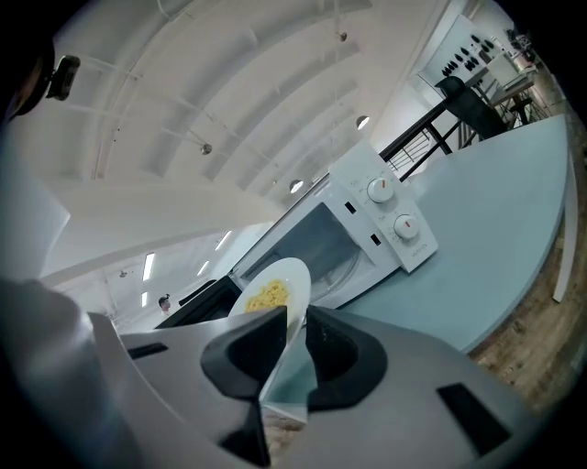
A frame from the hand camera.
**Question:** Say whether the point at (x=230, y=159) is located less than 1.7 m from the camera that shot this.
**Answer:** No

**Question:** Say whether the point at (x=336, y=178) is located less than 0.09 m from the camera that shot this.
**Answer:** No

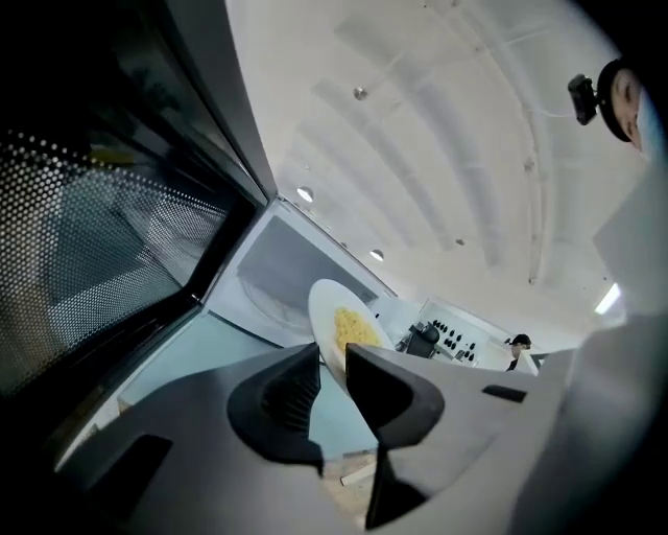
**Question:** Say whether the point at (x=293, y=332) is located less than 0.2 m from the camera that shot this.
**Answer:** No

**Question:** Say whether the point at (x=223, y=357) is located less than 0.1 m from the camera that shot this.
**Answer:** No

